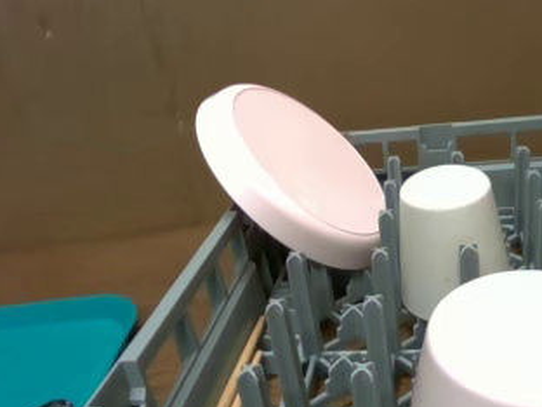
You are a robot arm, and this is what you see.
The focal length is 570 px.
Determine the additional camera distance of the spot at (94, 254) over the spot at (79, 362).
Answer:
18.9 cm farther.
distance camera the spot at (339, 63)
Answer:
Looks like 57.1 cm.
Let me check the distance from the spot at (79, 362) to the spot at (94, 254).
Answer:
About 20.5 cm.
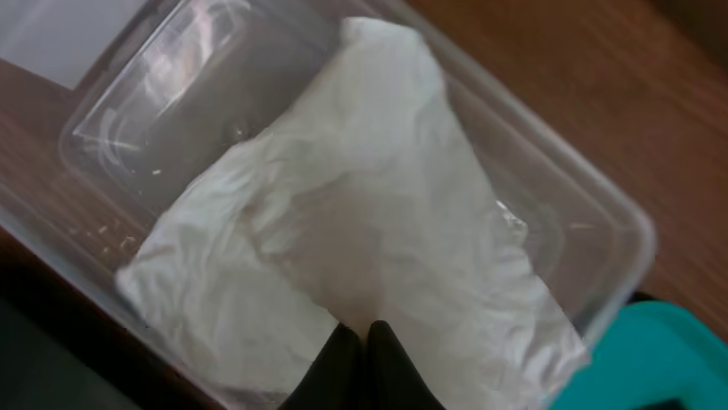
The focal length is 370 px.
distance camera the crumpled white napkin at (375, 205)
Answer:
Looks like 11.2 cm.
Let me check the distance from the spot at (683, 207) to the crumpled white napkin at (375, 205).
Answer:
About 29.7 cm.
